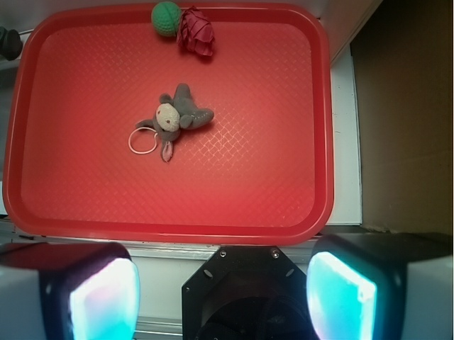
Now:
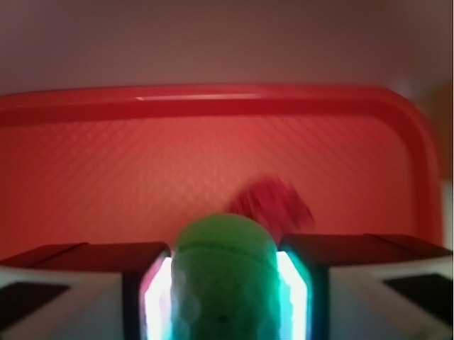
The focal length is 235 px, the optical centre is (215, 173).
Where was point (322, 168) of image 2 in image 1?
[249, 47]
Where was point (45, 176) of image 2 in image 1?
[88, 46]
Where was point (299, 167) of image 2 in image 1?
[234, 46]
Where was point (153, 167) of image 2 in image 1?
[149, 43]
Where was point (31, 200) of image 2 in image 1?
[79, 58]
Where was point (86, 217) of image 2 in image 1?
[109, 67]
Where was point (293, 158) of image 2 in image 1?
[231, 41]
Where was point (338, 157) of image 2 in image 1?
[260, 42]
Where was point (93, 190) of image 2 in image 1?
[114, 53]
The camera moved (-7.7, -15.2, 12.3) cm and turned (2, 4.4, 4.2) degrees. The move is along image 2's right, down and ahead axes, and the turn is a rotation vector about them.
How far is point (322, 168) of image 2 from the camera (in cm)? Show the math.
Same point in image 1: (249, 47)
Lens distortion: small
With the camera's turn undone = (249, 47) rotated by (-2, -4.4, -4.2) degrees = (222, 57)
Disparity in y = 57 − 168 = -111 px
Pixels from centre = 57 − 173 = -116 px
Depth = (focal length × move down − pixels from centre × move ahead) ÷ disparity = (235 × (-15.2) − (-116) × 12.3) ÷ (-111) = (-3572 − (-1426.8)) ÷ (-111) = -2145.2 ÷ (-111) = 19.3 cm
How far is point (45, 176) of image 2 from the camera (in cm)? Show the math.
Same point in image 1: (88, 46)
Lens distortion: too large to triangulate
Depth by eye ≈ 17.4 cm
